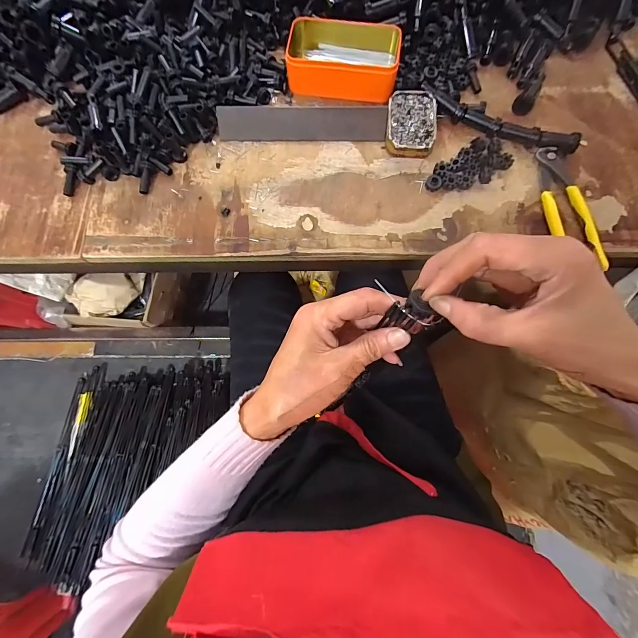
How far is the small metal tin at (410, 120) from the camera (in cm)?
43.6
